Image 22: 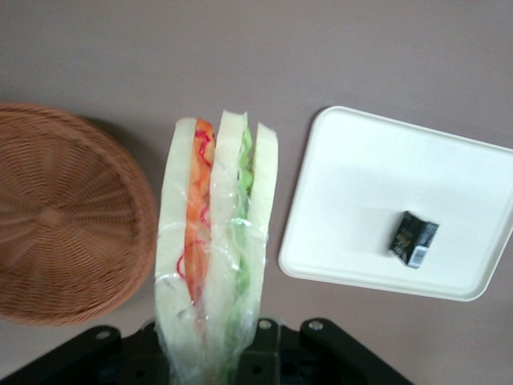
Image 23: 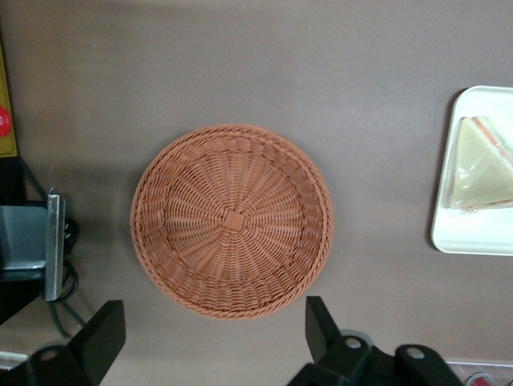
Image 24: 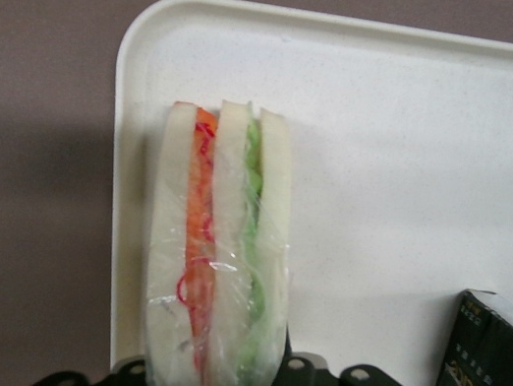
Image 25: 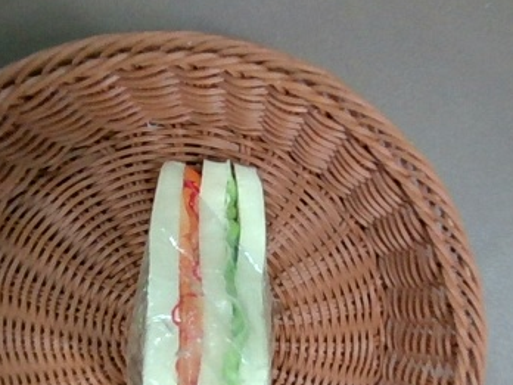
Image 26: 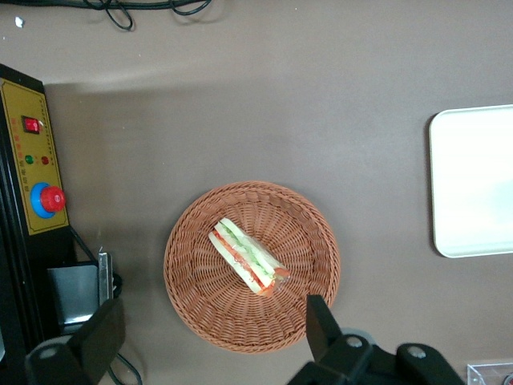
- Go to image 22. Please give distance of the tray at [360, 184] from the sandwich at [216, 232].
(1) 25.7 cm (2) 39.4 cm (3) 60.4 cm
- 2
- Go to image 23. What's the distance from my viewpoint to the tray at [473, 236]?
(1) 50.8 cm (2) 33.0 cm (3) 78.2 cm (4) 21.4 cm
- 1
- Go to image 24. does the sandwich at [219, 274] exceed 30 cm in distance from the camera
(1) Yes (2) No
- 2
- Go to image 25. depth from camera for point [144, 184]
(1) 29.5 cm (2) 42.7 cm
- 1
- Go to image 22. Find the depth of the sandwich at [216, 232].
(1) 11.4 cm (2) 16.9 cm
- 1
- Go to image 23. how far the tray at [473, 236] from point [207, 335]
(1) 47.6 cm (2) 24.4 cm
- 1
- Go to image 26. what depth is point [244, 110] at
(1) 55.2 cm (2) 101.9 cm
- 1
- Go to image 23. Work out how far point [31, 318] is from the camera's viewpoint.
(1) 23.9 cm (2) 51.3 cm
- 2
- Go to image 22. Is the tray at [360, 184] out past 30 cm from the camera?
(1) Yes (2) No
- 1
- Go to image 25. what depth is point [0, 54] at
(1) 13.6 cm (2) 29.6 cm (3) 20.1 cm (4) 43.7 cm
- 2
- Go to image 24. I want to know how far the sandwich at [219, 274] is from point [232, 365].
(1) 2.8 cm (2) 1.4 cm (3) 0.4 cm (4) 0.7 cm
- 1
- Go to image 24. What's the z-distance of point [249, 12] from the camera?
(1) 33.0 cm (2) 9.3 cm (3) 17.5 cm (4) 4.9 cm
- 3
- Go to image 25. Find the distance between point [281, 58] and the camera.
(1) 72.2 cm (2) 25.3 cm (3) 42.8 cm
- 2
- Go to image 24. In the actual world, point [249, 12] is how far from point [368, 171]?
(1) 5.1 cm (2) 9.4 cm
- 2
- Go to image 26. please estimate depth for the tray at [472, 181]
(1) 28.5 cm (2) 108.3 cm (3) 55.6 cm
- 3
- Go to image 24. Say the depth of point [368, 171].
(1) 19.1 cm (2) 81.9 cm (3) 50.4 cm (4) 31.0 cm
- 1
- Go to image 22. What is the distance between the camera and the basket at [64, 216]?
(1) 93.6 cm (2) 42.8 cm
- 2
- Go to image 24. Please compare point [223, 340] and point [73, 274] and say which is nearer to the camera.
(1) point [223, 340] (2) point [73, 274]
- 1
